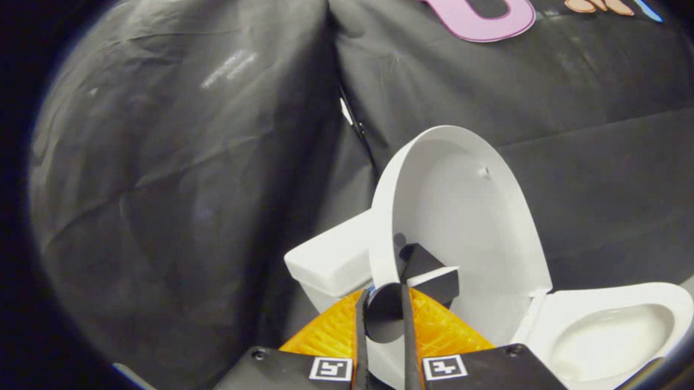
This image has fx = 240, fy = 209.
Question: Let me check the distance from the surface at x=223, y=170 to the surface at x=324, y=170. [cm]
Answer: Approximately 25.5 centimeters.

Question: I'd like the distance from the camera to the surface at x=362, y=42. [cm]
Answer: Approximately 60.0 centimeters.

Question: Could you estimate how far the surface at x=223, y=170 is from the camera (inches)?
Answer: Around 17.3 inches.

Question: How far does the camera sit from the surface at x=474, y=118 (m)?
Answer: 0.511 meters.

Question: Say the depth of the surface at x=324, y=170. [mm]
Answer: The surface at x=324, y=170 sits about 607 millimeters away.

